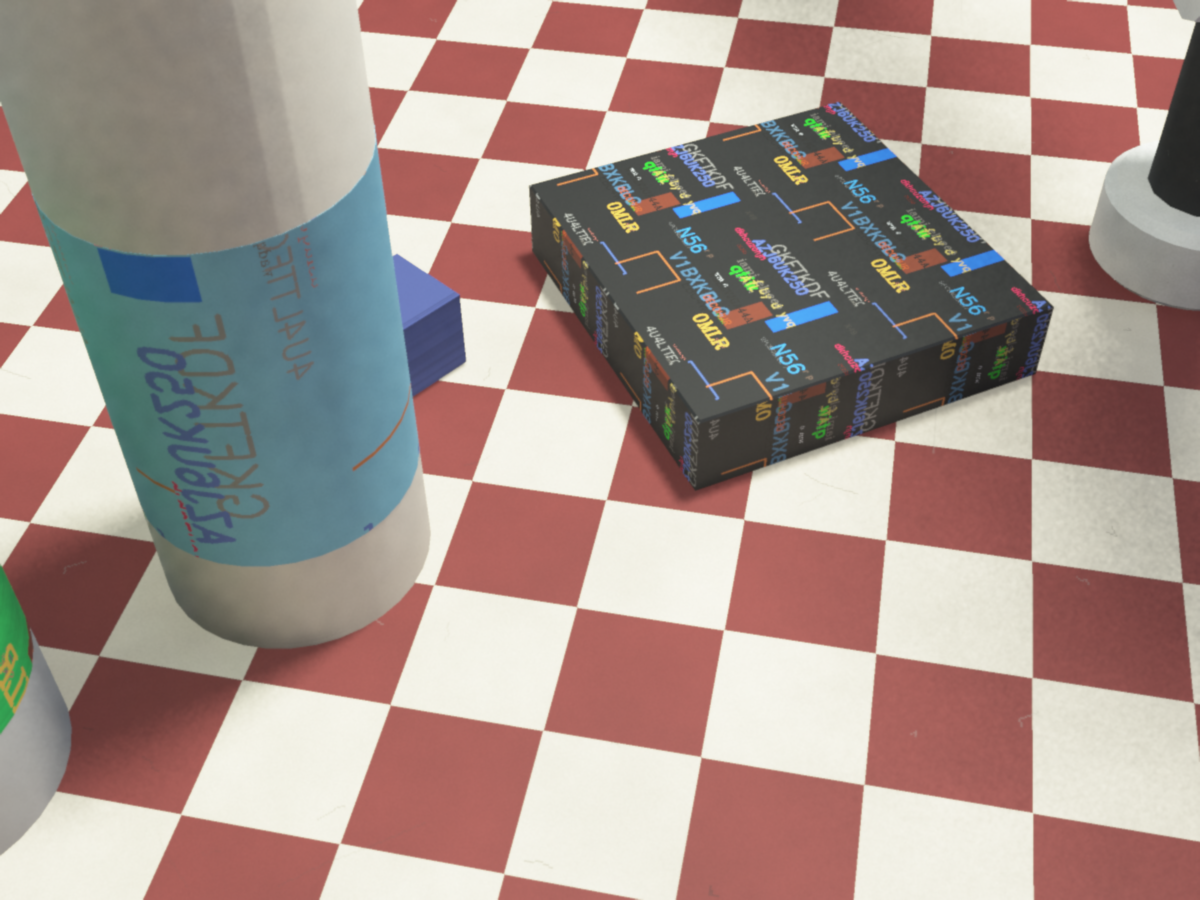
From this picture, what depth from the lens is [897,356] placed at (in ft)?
1.643

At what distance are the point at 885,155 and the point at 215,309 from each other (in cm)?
31.8

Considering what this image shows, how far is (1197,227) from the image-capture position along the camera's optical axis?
0.548 meters

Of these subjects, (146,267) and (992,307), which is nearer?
(146,267)

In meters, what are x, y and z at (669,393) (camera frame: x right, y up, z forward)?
(0.024, 0.019, 0.497)

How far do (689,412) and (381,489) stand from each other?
0.360ft

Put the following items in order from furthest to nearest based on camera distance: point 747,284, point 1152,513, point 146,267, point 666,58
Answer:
point 666,58 > point 747,284 > point 1152,513 > point 146,267

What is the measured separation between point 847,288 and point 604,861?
22.8cm

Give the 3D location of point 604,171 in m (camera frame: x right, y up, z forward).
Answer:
(0.002, 0.110, 0.579)

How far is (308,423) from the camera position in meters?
0.396

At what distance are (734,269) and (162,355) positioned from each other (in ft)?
0.763

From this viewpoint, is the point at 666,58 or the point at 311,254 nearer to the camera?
the point at 311,254

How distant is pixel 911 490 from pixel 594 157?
0.754ft

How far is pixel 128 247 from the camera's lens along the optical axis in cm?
34.8

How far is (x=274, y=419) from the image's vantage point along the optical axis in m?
0.390

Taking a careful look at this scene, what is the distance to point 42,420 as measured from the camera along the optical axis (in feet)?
1.745

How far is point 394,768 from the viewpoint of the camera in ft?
1.402

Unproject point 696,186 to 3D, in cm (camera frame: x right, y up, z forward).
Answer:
(3.8, 10.3, 57.1)

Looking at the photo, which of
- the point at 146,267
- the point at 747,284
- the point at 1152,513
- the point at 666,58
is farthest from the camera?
the point at 666,58

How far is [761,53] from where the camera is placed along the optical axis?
70.5 cm

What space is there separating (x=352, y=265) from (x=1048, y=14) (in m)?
0.484

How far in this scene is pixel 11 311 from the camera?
22.65 inches

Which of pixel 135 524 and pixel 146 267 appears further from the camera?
pixel 135 524
